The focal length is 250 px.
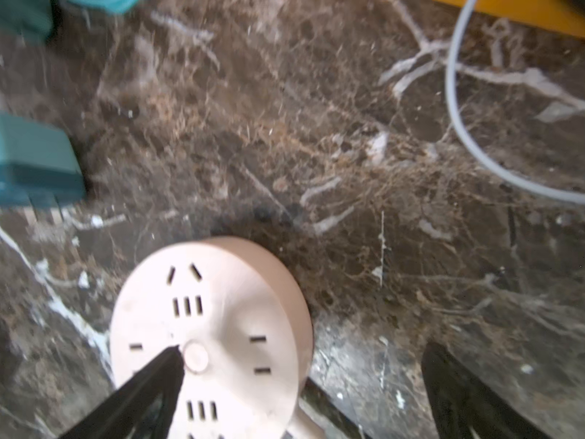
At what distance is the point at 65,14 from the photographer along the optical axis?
0.17 metres

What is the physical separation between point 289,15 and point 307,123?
0.06 metres

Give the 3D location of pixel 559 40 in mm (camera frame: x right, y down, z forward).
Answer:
(114, -72, 99)

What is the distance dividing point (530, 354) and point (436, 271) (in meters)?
0.05

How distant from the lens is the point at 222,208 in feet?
0.47

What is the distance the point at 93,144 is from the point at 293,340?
17.7 centimetres

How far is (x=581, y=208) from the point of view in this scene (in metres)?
0.10

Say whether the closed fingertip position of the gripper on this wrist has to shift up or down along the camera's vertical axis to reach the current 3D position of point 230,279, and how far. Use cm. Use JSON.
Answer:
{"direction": "up", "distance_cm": 2.5}

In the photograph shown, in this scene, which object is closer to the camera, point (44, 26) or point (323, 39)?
point (323, 39)

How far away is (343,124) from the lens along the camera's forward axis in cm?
12.5

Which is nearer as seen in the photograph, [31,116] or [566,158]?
[566,158]

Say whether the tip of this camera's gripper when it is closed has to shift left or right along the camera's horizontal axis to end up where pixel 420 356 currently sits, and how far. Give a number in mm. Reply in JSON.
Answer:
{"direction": "right", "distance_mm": 59}

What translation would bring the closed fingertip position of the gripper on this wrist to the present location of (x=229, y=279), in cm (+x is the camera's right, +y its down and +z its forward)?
(-3.1, -2.5, 1.6)

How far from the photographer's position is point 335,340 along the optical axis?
0.13 metres

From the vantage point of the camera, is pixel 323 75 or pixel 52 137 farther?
pixel 52 137

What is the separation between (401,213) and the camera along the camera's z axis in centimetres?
11.8

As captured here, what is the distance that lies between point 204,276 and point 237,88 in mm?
98

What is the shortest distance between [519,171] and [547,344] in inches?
2.85

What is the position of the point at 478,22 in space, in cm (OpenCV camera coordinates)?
(8.5, -8.4, 10.7)

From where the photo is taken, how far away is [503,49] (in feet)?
0.34

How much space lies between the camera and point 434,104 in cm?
11.3

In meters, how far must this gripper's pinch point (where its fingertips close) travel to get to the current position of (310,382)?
0.05

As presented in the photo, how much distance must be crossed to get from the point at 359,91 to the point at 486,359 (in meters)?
0.13

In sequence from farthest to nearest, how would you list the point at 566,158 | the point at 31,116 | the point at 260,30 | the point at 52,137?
the point at 31,116 > the point at 52,137 > the point at 260,30 > the point at 566,158

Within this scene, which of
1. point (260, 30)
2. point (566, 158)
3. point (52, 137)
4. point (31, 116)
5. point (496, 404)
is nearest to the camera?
point (496, 404)

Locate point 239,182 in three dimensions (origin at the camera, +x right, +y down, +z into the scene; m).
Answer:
(-0.030, -0.020, 0.141)

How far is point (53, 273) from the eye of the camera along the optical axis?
0.595 ft
